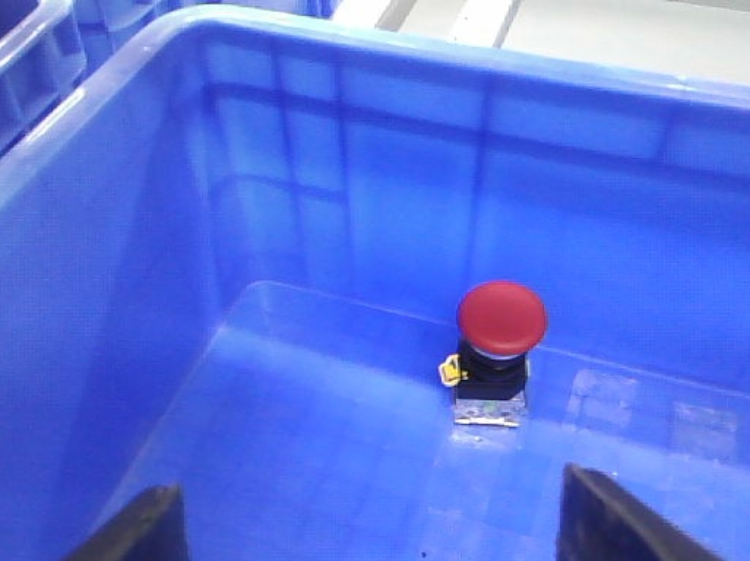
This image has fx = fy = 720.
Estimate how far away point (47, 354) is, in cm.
27.6
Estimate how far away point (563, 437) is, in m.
0.354
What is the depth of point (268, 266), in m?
0.414
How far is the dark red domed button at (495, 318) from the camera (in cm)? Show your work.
Actual span ≈ 3.7 cm
Edge pixels: (458, 318), (546, 318)
Span in the image = 546 - 458 = 88 px
Distance from the camera = focal length * actual span / span in the image = 720 * 3.7 / 88 = 30.3 cm
